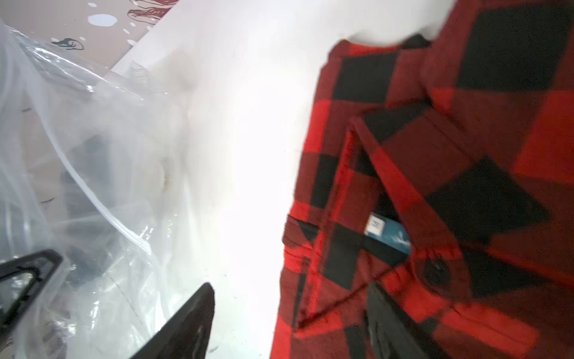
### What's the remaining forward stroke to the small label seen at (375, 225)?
Estimated 4.8 cm.

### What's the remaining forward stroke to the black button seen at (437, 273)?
Estimated 1.7 cm.

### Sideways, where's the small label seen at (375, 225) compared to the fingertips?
6.0 cm to the right, roughly.

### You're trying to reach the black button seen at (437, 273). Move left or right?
Should be right.

